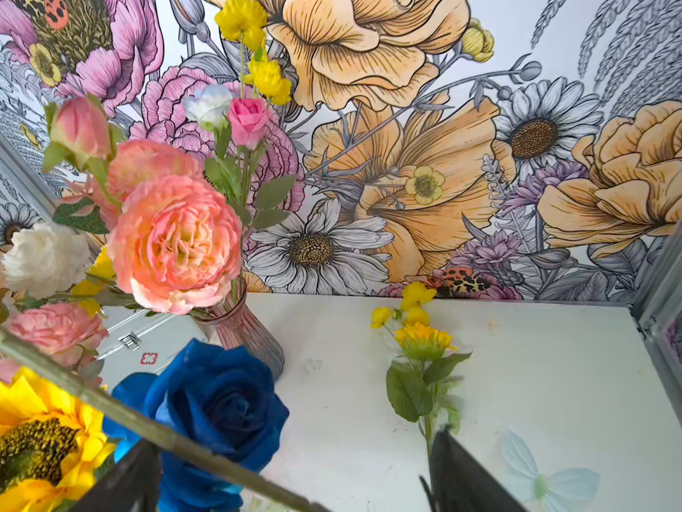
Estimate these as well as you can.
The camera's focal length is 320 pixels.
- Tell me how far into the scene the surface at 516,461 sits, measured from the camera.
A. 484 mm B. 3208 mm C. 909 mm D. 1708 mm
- A
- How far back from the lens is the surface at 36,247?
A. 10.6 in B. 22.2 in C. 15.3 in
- A
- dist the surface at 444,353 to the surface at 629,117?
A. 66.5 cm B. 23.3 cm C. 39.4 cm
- C
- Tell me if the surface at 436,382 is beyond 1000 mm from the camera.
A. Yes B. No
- B
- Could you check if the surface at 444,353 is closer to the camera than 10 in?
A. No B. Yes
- A
